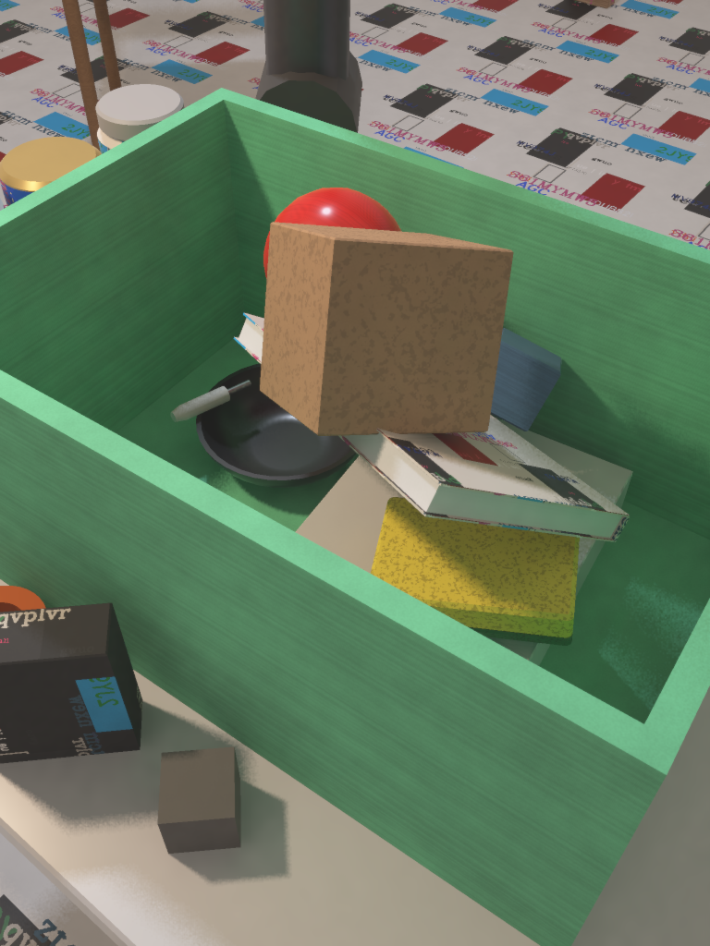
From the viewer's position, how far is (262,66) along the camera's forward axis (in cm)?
239.9

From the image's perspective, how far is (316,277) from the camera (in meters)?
0.358

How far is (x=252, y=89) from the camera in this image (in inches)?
90.82

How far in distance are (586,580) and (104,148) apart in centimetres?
42.0

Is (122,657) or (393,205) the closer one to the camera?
(122,657)

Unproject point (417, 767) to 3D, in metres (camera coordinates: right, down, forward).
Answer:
(0.023, 0.111, 0.349)

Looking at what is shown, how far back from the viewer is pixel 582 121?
2.200 m

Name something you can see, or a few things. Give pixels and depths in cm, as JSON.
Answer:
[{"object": "box", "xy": [382, 329], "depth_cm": 36.0}, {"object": "plug", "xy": [206, 402], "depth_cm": 55.4}]

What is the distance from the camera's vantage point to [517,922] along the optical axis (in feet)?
1.261

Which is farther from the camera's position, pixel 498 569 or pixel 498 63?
pixel 498 63

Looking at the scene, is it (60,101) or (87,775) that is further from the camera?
(60,101)

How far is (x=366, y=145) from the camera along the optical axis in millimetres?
504

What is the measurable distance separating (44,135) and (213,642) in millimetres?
2048

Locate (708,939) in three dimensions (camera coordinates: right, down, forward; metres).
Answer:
(0.148, 0.195, 0.388)

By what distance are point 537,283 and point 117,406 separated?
0.874 ft

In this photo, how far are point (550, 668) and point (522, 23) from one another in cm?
255.4

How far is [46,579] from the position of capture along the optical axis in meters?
0.467

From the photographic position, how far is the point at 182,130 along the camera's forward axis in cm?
52.3
